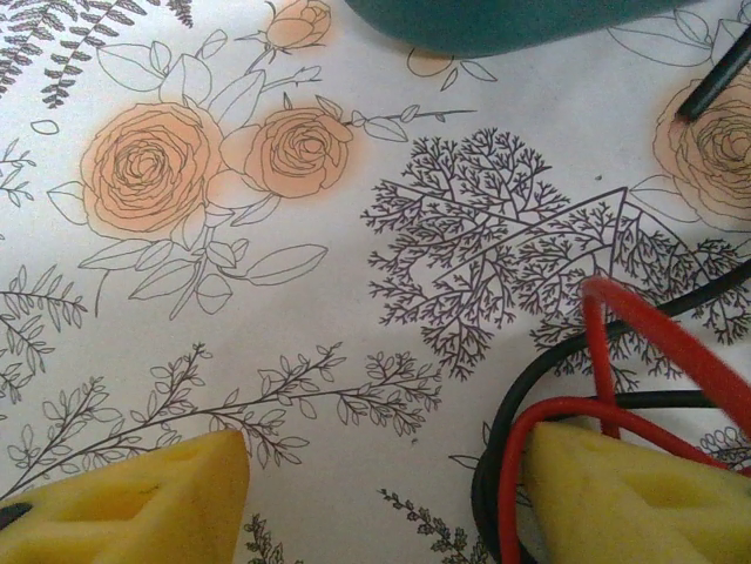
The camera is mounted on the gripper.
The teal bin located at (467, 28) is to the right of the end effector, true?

yes

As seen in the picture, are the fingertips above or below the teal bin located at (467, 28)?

below

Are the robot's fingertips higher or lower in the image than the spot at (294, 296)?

lower

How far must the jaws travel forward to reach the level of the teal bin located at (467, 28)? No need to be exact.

5 centimeters

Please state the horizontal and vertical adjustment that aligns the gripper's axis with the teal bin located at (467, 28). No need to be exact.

right: 2 centimeters, up: 8 centimeters

